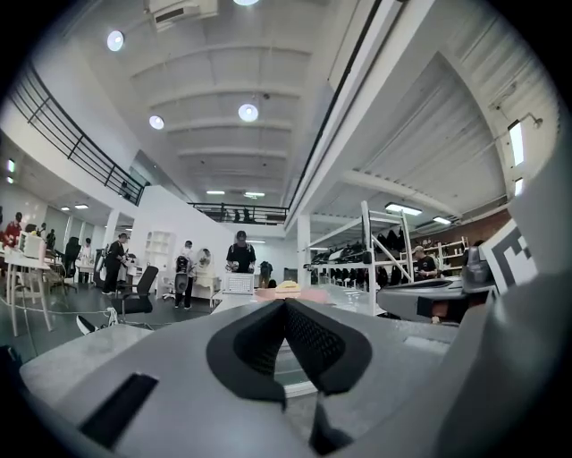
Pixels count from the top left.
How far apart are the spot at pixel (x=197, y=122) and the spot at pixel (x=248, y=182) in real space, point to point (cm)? 374.5 centimeters
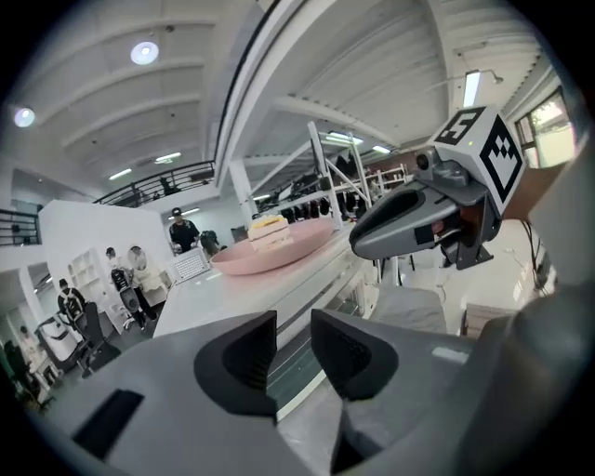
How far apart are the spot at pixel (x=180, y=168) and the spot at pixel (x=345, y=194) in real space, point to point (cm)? 493.6 centimeters
